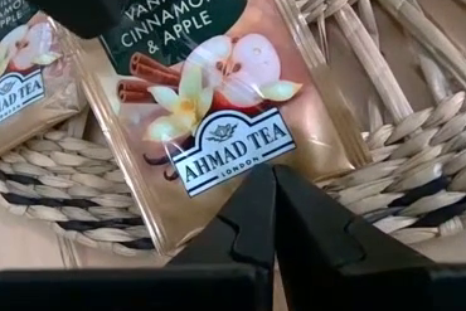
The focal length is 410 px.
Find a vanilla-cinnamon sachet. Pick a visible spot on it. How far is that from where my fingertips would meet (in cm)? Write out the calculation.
Where the fingertips would meet: pixel (279, 181), depth ≈ 10.9 cm
Vanilla-cinnamon sachet: pixel (213, 95), depth ≈ 11.0 cm
Ahead = object depth − fingertip depth = 11.0 − 10.9 = 0.1 cm
Right of the fingertips ≈ -1.8 cm
Down from the fingertips ≈ -2.3 cm
Distance = √(ahead² + right² + down²) = √(0.1² + (-1.8)² + (-2.3)²) = 2.9 cm
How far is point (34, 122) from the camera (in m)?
0.132
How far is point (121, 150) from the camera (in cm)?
11.3
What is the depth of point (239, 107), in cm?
10.9
